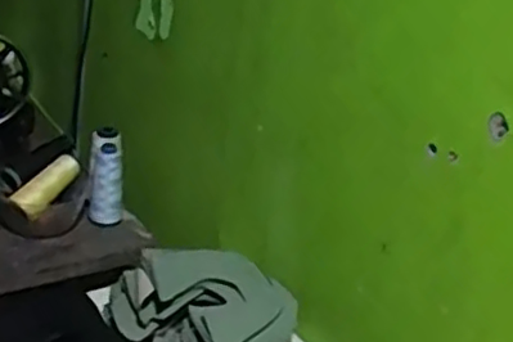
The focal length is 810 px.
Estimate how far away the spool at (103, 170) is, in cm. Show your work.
Edge pixels: (105, 126), (105, 226)
Real size ~ 13.9 cm
Size in the image = 226 - 126 = 100 px
Depth = focal length * real size / size in the image = 810 * 13.9 / 100 = 112.6 cm
